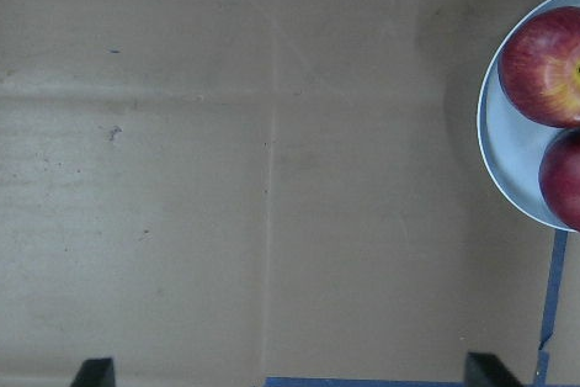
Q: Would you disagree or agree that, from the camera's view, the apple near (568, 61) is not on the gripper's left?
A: Agree
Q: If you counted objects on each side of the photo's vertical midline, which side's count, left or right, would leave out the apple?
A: Left
